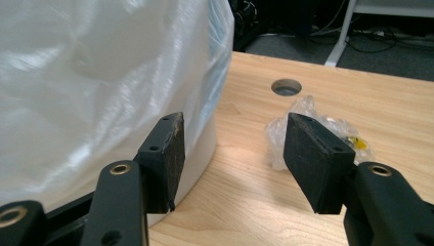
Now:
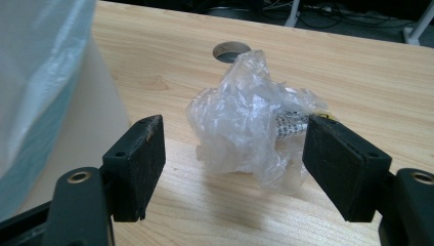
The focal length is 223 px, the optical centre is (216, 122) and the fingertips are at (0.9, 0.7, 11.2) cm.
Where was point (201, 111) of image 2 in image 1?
[274, 132]
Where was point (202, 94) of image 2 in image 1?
[273, 121]
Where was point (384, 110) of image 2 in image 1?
[410, 137]
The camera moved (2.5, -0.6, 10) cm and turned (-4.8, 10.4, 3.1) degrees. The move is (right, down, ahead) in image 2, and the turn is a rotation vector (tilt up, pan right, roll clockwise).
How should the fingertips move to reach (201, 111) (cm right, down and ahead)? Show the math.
Match in image 1: (274, 132)
Lens distortion: small
With the camera's turn undone = (274, 132) rotated by (4.8, -10.4, -3.1) degrees = (232, 111)
Parallax in x = 232 − 201 = 31 px
Pixels from centre = 232 − 216 = 16 px
Depth = (focal length × move right − pixels from centre × move ahead) / parallax = (223 × 2.5 − 16 × 10) / 31 = (557.5 − 160) / 31 = 397.5 / 31 = 12.8 cm
Right of the camera = (x − centre x) × depth / focal length = (201 − 216) × 12.8 / 223 = -0.9 cm
Down from the camera = (y − centre y) × depth / focal length = (111 − 122) × 12.8 / 223 = -0.6 cm
Offset = (right, down, depth) − fingertips = (-0.9, -0.6, 12.8) − (0.9, 0.7, 11.2) = (-1.8, -1.3, 1.6) cm
Between the fingers? no
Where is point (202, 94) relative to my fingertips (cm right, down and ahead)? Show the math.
Match in image 1: (273, 121)
Lens distortion: small
With the camera's turn undone = (273, 121) rotated by (4.8, -10.4, -3.1) degrees = (231, 101)
Parallax in x = 231 − 202 = 29 px
Pixels from centre = 231 − 216 = 15 px
Depth = (focal length × move right − pixels from centre × move ahead) / parallax = (223 × 2.5 − 15 × 10) / 29 = (557.5 − 150) / 29 = 407.5 / 29 = 14.1 cm
Right of the camera = (x − centre x) × depth / focal length = (202 − 216) × 14.1 / 223 = -0.9 cm
Down from the camera = (y − centre y) × depth / focal length = (94 − 122) × 14.1 / 223 = -1.8 cm
Offset = (right, down, depth) − fingertips = (-0.9, -1.8, 14.1) − (0.9, 0.7, 11.2) = (-1.8, -2.5, 2.9) cm
Between the fingers? no
